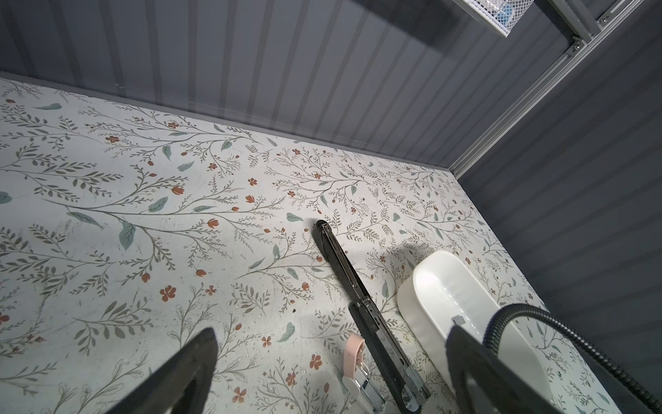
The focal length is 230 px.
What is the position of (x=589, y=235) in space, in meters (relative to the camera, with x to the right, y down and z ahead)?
(0.657, 0.068, 0.589)

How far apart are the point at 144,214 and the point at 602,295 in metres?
0.969

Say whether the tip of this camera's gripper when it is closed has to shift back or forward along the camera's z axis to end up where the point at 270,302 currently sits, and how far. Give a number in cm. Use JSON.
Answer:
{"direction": "forward", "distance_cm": 22.6}

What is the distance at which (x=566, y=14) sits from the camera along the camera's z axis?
523 millimetres

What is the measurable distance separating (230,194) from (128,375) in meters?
0.243

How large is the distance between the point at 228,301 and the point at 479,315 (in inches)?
17.29

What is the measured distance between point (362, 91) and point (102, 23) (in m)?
0.478

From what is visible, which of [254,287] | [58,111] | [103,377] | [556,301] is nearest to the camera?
[103,377]

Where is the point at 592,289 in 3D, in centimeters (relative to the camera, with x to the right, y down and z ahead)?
(65.4, 19.3, 57.9)

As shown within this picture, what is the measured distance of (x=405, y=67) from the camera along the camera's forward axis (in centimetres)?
54.6

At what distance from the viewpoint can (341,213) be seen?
1.587ft

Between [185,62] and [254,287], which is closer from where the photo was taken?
[254,287]

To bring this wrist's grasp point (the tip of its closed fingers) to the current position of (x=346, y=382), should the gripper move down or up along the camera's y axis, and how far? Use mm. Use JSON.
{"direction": "down", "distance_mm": 154}

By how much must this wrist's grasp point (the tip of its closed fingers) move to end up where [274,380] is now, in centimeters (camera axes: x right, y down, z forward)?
(-6.5, 13.8, 17.7)

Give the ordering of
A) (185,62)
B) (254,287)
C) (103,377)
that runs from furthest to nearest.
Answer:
(185,62) → (254,287) → (103,377)

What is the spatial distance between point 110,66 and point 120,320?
0.411 metres

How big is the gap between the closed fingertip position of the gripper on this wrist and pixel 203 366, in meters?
0.047

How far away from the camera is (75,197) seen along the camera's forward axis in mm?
294

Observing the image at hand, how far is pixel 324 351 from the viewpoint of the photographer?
313mm

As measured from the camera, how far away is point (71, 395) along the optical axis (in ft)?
0.667

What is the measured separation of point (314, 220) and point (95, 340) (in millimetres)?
309

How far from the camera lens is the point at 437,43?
0.523m

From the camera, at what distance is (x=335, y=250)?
0.383 m

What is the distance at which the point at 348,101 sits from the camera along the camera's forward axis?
578 mm

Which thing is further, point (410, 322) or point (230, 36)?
point (230, 36)

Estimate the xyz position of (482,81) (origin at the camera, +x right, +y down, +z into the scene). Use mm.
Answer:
(414, -320, 636)

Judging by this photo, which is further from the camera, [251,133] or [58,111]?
[251,133]
